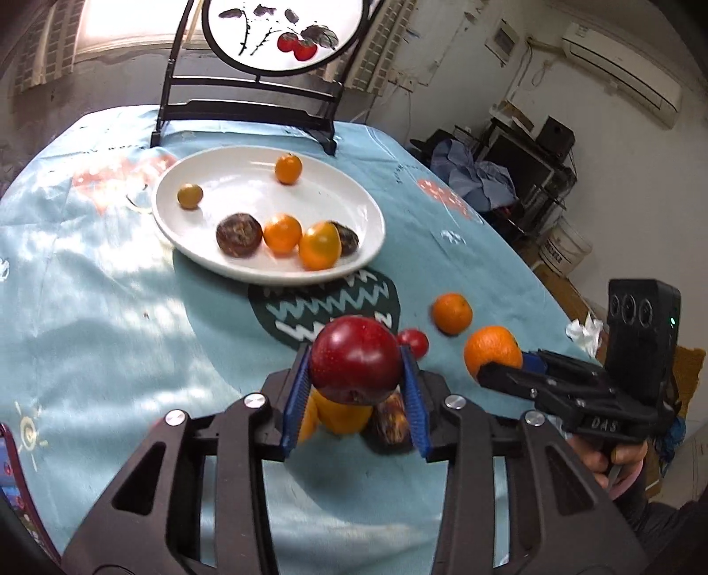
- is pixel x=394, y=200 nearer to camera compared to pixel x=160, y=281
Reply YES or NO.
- NO.
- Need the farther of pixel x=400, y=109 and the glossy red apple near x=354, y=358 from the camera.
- Pixel x=400, y=109.
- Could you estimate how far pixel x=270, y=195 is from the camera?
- Roughly 0.309 m.
